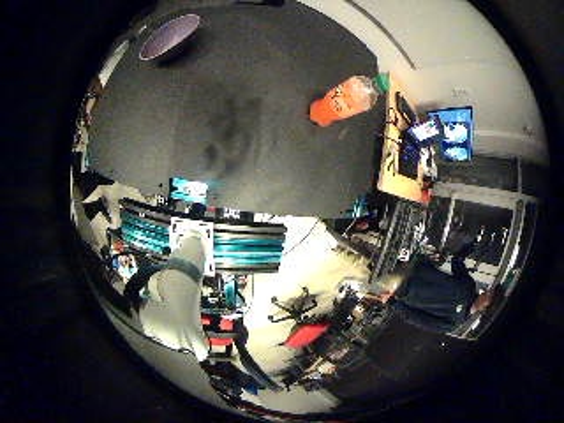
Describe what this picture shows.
A fisheye view of a cluttered indoor workspace shows a dark tabletop with a bottle of orange drink and a purple bowl-like object on it, with screens, a red-seated chair and a person in dark clothing beyond.

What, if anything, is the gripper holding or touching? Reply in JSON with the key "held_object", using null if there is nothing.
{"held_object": null}

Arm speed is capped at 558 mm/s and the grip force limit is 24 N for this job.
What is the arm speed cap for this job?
The arm speed is capped at 558 mm/s.

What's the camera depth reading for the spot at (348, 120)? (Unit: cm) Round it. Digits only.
44

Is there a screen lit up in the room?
Yes, there is a lit screen in the room.

